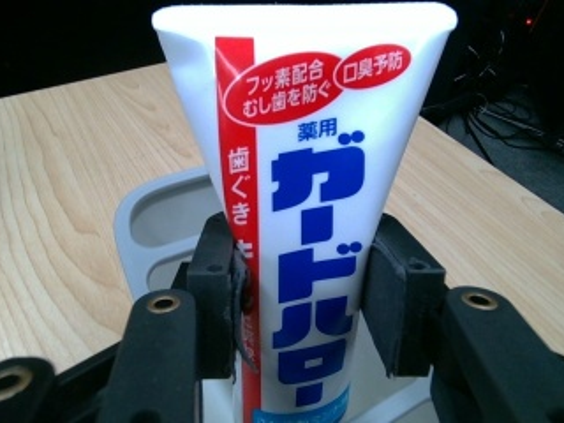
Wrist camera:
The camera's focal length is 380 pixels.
Euclidean the white toothpaste tube at x=309, y=203–the surface at x=104, y=314 (mm): 208
Euclidean the surface at x=441, y=319–the surface at x=148, y=228 (mm): 111
Euclidean the surface at x=430, y=18–the surface at x=395, y=321 (mm): 55
Euclidean the surface at x=332, y=141–the surface at x=443, y=360 (mm): 45
camera-to-white toothpaste tube at x=309, y=203 distance (mm): 75
the surface at x=395, y=321/the surface at x=148, y=228 farther from lens: surface at x=148, y=228
farther item, the surface at x=104, y=314 vs the surface at x=443, y=360: surface at x=104, y=314
the surface at x=441, y=319 depth from viewpoint (mm): 70
